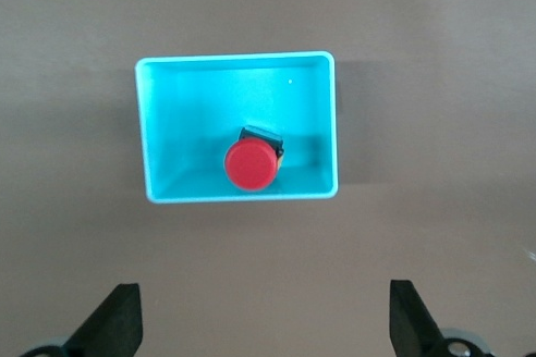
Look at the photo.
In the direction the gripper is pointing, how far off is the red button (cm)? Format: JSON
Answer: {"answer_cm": 14}
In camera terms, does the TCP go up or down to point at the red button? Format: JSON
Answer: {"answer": "up"}
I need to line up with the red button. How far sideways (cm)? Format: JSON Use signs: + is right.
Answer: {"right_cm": -2}
